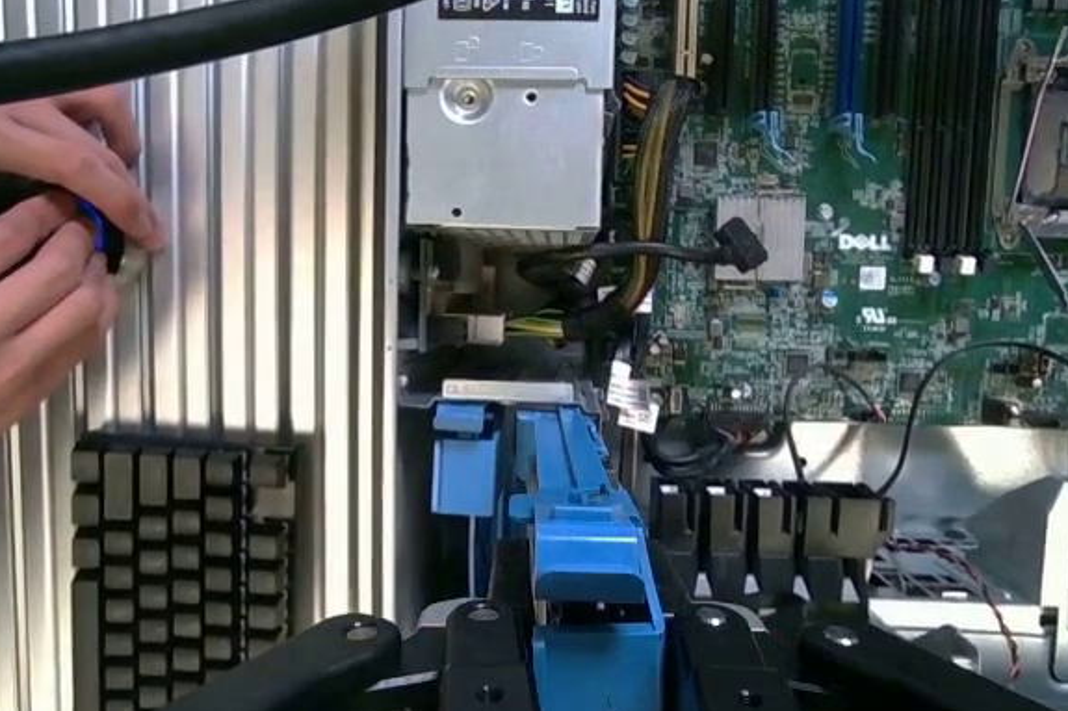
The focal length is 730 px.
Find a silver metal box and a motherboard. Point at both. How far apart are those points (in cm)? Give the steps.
Silver metal box: pixel (507, 80), depth ~ 22.9 cm
Motherboard: pixel (907, 64), depth ~ 36.3 cm
Difference across the image ~ 20.6 cm
Depth difference = 36.3 - 22.9 = 13.4 cm
Total distance = sqrt(difference across the image**2 + depth difference**2) = sqrt(20.6**2 + 13.4**2) = 24.6 cm
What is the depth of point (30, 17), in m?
0.401
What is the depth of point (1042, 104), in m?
0.360
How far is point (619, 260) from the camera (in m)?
0.380
